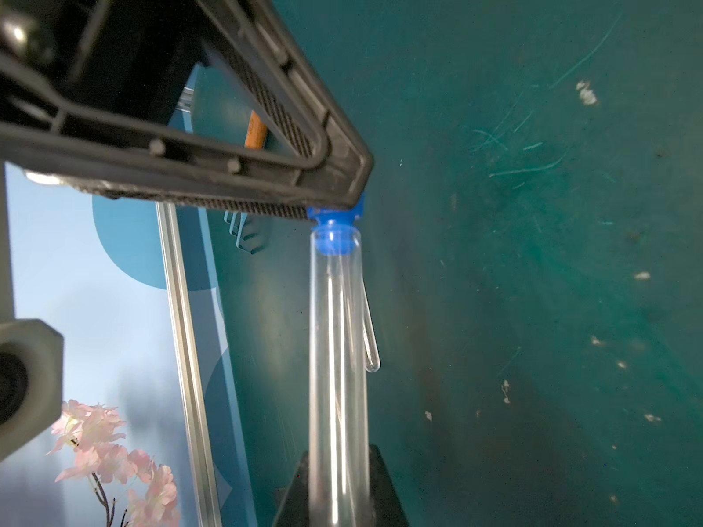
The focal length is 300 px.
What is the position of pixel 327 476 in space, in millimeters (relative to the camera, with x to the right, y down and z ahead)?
(-5, 43, 61)

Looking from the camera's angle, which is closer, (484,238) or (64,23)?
(64,23)

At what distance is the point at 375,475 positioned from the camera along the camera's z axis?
65 mm

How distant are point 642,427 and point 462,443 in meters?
0.091

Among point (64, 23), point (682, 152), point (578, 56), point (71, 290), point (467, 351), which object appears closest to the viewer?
point (64, 23)

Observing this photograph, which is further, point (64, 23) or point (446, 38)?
point (446, 38)

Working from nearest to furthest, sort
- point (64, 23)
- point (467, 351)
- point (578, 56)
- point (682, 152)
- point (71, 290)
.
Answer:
point (64, 23) → point (682, 152) → point (578, 56) → point (467, 351) → point (71, 290)

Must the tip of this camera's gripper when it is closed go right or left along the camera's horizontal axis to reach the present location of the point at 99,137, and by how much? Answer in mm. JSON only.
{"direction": "left", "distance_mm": 44}

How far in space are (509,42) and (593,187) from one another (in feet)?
0.273

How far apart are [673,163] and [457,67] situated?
113 millimetres

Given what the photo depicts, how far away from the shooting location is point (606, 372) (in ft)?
0.442

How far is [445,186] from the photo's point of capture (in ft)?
0.632

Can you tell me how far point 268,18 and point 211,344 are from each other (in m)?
0.546

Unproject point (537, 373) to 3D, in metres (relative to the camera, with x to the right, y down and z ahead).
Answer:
(0.096, 0.054, 0.155)

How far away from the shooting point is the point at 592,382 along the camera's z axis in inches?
5.44

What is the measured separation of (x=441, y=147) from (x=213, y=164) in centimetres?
16.4

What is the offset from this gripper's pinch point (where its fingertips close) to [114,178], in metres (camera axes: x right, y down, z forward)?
(-0.043, -0.074, -0.032)

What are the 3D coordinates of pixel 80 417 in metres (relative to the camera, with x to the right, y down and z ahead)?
(-0.311, 0.164, 0.310)

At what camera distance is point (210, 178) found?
0.061 metres

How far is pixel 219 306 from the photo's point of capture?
0.549 meters

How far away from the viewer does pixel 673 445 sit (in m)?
0.119

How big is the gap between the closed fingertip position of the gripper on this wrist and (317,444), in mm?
34

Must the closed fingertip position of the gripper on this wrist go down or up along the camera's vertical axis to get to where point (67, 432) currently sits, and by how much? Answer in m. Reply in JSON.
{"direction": "down", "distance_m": 0.123}

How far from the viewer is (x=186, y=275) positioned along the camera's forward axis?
1.746ft

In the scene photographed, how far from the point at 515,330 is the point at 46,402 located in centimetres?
19.1

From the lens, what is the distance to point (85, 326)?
43.8cm

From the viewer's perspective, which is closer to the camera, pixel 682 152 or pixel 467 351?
pixel 682 152
